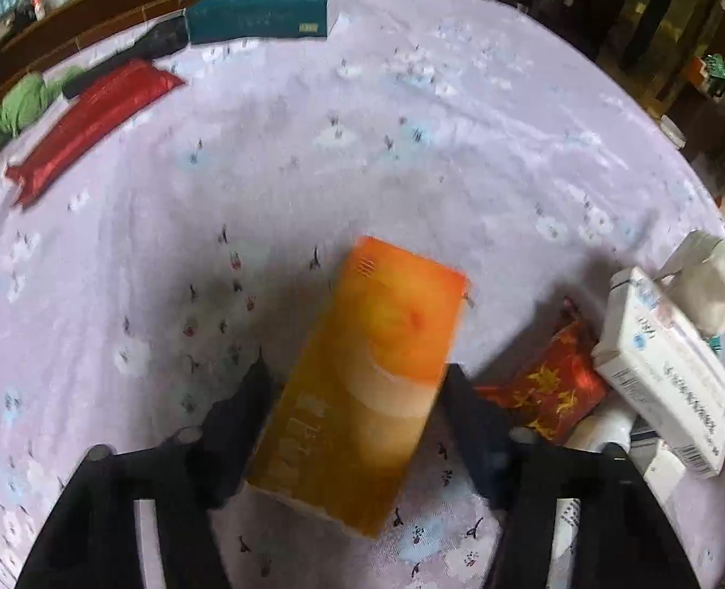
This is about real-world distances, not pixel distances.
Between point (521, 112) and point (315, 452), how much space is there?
0.905 ft

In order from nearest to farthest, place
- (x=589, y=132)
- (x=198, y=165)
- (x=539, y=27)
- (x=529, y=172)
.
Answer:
(x=198, y=165) → (x=529, y=172) → (x=589, y=132) → (x=539, y=27)

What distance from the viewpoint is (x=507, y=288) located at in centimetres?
15.0

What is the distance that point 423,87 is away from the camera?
0.217 m

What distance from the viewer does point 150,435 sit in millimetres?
107

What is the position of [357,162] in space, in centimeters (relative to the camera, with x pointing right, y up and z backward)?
(-0.3, 7.3, -17.4)

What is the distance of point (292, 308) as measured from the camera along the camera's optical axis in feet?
0.446

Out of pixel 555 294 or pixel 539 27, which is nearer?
pixel 555 294

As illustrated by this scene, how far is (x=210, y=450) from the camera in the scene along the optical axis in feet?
0.224

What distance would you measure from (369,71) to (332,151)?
0.109 meters

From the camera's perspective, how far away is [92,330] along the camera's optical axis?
0.121 meters

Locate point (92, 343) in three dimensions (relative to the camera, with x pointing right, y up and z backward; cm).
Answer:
(-12.9, -2.5, -11.9)

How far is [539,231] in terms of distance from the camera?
0.168 metres

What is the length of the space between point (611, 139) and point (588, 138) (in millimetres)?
46

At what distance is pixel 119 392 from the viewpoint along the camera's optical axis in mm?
112

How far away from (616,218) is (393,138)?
0.169m

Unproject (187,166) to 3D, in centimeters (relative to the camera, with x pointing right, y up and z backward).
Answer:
(-10.3, 7.5, -16.5)

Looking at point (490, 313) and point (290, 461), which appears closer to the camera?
point (290, 461)

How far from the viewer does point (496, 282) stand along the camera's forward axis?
0.151 metres

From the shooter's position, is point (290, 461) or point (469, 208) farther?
point (469, 208)

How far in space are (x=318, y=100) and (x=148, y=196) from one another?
0.420ft

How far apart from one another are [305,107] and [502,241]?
0.151 m

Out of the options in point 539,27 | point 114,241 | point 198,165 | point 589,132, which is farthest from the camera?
point 539,27
